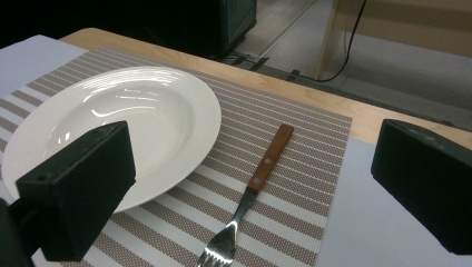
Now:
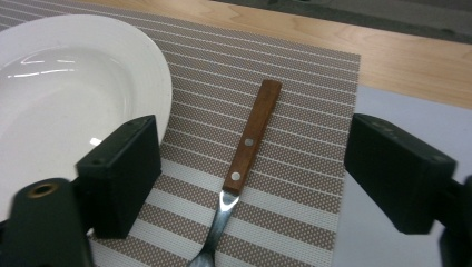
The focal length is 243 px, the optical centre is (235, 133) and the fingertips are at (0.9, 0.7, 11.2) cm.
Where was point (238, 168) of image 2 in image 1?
[258, 176]
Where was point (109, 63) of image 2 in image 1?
[179, 99]
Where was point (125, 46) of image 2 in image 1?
[192, 89]
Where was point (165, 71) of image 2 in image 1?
[217, 107]
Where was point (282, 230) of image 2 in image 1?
[285, 223]
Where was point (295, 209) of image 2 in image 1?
[296, 210]
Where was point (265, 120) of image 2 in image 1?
[280, 150]
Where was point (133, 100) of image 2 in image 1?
[191, 125]
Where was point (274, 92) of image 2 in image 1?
[288, 133]
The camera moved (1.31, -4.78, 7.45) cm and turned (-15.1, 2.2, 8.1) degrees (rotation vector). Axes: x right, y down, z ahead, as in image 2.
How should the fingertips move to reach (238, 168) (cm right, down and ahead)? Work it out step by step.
In image 1: (258, 176)
Lens distortion: small
With the camera's turn undone = (258, 176) rotated by (15.1, -2.2, -8.1) degrees = (250, 109)
Disparity in y = 109 - 168 = -59 px
Pixels from centre = 109 - 133 = -24 px
Depth = (focal length * move down - pixels from centre * move ahead) / disparity = (243 * (-4.78) - (-24) * 7.45) / (-59) = (-1161.54 - (-178.8)) / (-59) = -982.74 / (-59) = 16.7 cm
Right of the camera = (x - centre x) * depth / focal length = (238 - 235) * 16.7 / 243 = 0.2 cm
Down from the camera = (y - centre y) * depth / focal length = (168 - 133) * 16.7 / 243 = 2.4 cm
From the fingertips = (right, down, depth) - fingertips = (0.2, 2.4, 16.7) - (0.9, 0.7, 11.2) = (-0.7, 1.7, 5.5) cm
Between the fingers? no
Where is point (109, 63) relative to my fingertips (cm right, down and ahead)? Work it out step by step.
In image 1: (179, 99)
Lens distortion: small
With the camera's turn undone = (179, 99) rotated by (15.1, -2.2, -8.1) degrees = (155, 39)
Disparity in x = 155 - 109 = 46 px
Pixels from centre = 155 - 235 = -80 px
Depth = (focal length * move right - pixels from centre * move ahead) / disparity = (243 * 1.31 - (-80) * 7.45) / 46 = (318.33 - (-596)) / 46 = 914.33 / 46 = 19.9 cm
Right of the camera = (x - centre x) * depth / focal length = (109 - 235) * 19.9 / 243 = -10.3 cm
Down from the camera = (y - centre y) * depth / focal length = (63 - 133) * 19.9 / 243 = -5.7 cm
From the fingertips = (right, down, depth) - fingertips = (-10.3, -5.7, 19.9) - (0.9, 0.7, 11.2) = (-11.2, -6.4, 8.7) cm
Between the fingers? no
